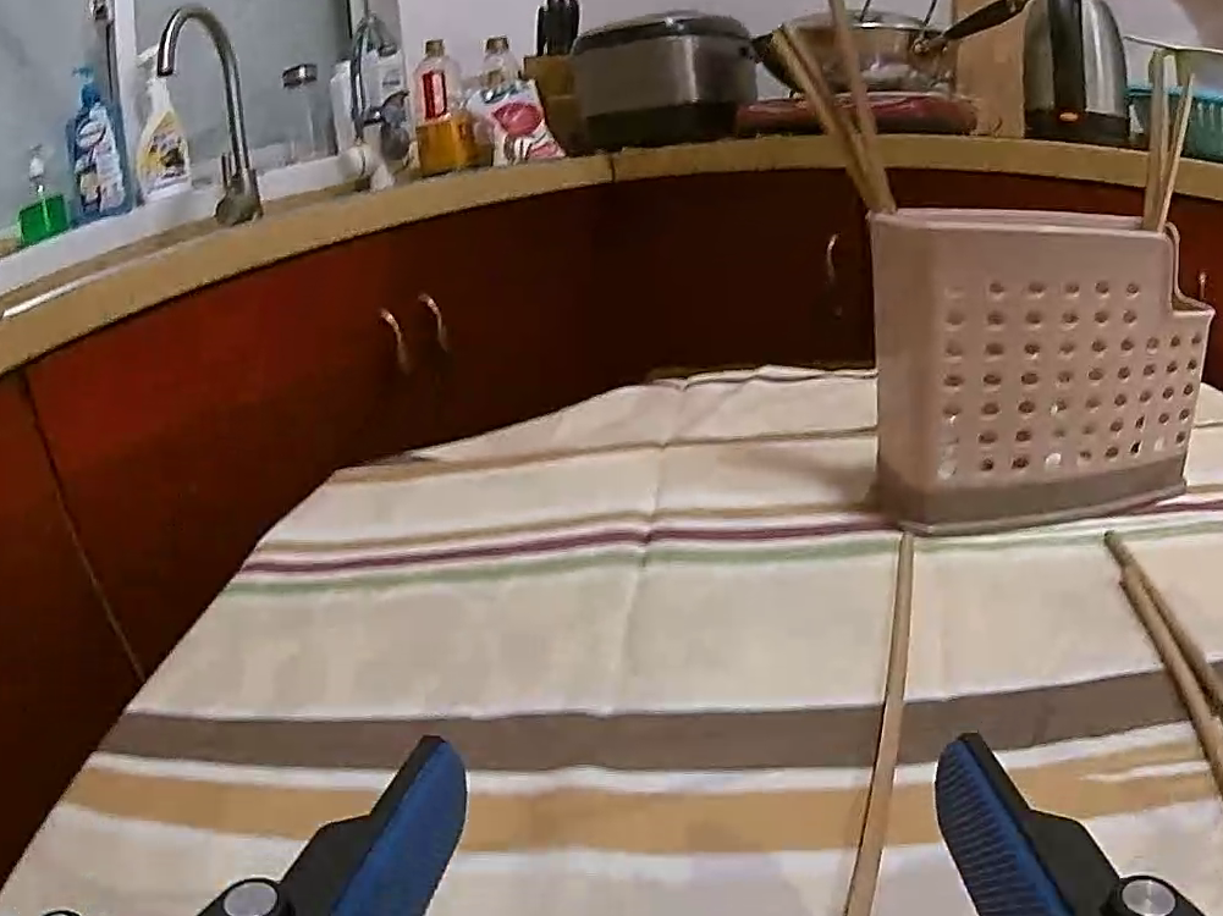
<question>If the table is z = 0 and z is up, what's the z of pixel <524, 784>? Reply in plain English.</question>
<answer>Measured up from the table, pixel <524, 784> is at 0 mm.</answer>
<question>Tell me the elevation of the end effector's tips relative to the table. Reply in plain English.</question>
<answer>The fingertips are 84 mm off the table.</answer>
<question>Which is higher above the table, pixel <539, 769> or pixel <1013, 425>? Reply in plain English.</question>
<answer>Of pixel <539, 769> and pixel <1013, 425>, pixel <1013, 425> is higher.</answer>
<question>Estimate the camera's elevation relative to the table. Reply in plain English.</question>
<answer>The camera is 181 mm above the table.</answer>
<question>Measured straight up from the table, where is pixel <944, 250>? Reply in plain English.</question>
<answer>Relative to the table, the height of pixel <944, 250> is 135 mm.</answer>
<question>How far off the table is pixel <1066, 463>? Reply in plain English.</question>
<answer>Measured up from the table, pixel <1066, 463> is at 30 mm.</answer>
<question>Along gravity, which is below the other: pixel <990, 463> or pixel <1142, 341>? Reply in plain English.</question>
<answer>The one that's lower is pixel <990, 463>.</answer>
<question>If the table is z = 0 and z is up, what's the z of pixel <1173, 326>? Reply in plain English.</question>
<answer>Pixel <1173, 326> is 98 mm above the table.</answer>
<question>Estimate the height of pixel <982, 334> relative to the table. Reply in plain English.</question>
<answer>Pixel <982, 334> is 97 mm above the table.</answer>
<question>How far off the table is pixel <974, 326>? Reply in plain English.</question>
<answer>Pixel <974, 326> is 101 mm above the table.</answer>
